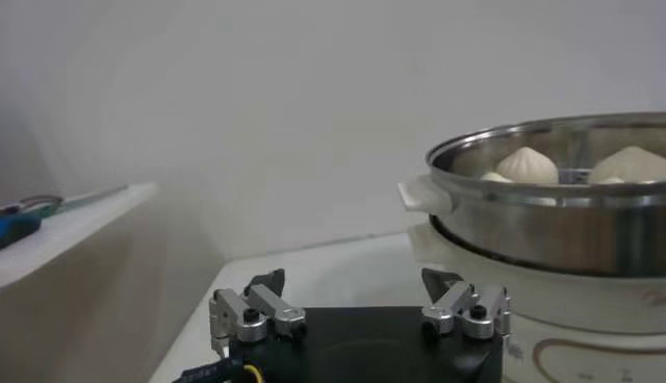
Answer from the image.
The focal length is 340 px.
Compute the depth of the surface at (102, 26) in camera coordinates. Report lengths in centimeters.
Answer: ~60.2 cm.
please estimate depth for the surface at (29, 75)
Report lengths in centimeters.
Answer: ~62.7 cm.
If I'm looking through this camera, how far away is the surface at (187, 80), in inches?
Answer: ~24.9 in.
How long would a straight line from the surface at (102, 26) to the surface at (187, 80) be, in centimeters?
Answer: ~16.8 cm.
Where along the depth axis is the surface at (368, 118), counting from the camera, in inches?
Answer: ~25.8 in.
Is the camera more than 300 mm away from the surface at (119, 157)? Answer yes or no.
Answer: Yes.
